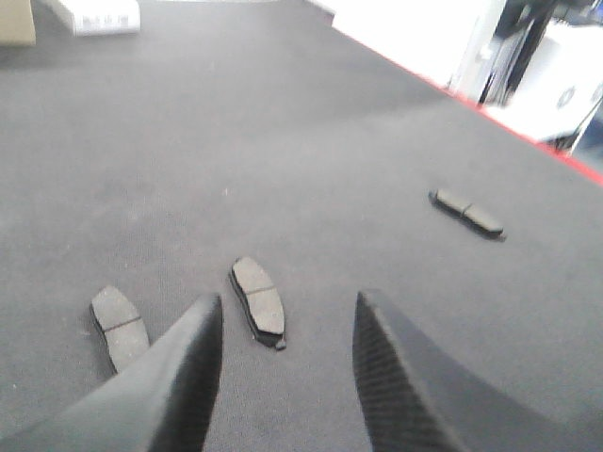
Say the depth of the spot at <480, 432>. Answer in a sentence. The spot at <480, 432> sits 0.069 metres from the camera.
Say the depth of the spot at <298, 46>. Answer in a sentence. The spot at <298, 46> sits 1.110 metres from the camera.
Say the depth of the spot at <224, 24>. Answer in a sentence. The spot at <224, 24> sits 1.152 metres from the camera.
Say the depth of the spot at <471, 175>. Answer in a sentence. The spot at <471, 175> sits 0.741 metres from the camera.
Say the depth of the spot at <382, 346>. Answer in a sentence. The spot at <382, 346> sits 0.098 metres from the camera.
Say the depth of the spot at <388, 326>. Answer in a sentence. The spot at <388, 326> sits 0.100 metres from the camera.
